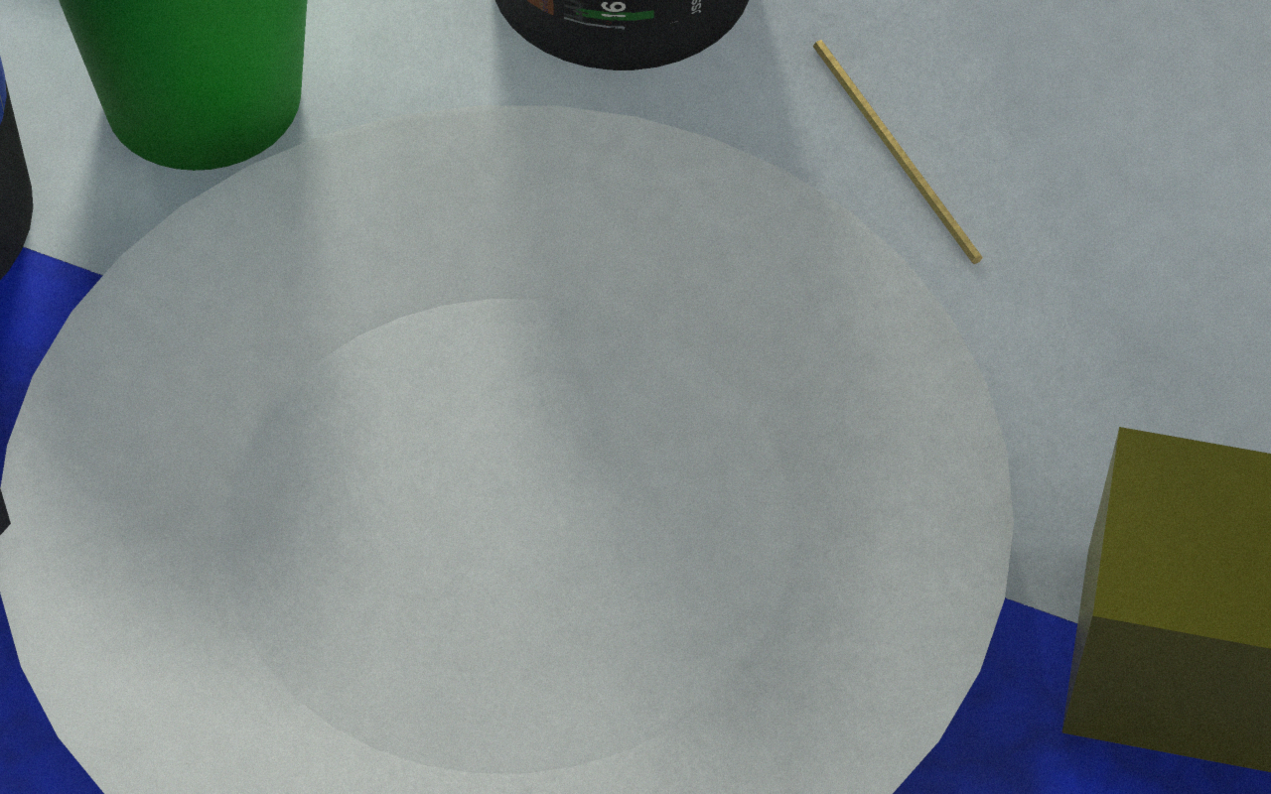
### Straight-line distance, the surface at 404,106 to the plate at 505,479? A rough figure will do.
0.12 metres

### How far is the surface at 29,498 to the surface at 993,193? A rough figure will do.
0.24 metres

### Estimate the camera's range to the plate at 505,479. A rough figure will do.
0.65 metres

